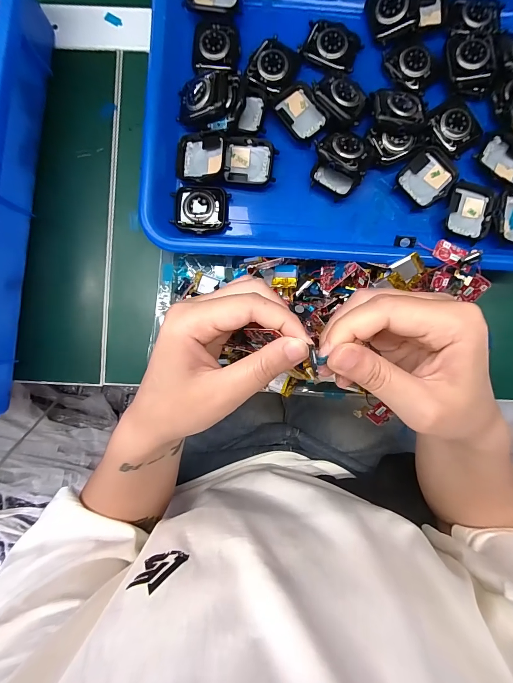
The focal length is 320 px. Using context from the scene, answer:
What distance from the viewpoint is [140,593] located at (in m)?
0.192

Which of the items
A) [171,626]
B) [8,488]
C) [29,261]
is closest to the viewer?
[171,626]

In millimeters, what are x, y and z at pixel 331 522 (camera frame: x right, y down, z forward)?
(61, 147, 265)

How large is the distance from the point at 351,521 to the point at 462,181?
0.284 meters

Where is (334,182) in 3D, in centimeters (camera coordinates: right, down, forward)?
(6.4, -12.8, 25.3)

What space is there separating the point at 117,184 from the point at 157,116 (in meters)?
0.069

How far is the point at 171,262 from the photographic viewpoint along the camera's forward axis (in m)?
0.267

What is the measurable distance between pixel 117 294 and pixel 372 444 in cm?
35.0

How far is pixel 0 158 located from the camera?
8.87 inches

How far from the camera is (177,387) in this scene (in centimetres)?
17.2

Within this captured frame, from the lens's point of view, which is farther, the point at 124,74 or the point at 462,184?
the point at 124,74

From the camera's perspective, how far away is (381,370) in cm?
16.0

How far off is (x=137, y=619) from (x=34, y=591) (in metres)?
0.085

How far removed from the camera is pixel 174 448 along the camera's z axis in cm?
24.4

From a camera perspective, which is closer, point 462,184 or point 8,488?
point 462,184

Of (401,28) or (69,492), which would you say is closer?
(401,28)

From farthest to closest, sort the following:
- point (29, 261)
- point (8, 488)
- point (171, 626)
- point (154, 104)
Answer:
1. point (8, 488)
2. point (29, 261)
3. point (154, 104)
4. point (171, 626)

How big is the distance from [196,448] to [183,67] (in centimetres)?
39.7

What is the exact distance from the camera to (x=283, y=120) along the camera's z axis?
0.248m

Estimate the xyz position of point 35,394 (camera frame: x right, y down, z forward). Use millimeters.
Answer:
(-511, 122, 768)

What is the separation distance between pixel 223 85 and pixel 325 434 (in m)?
0.375

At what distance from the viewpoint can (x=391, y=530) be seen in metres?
0.260

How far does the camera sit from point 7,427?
0.683 metres
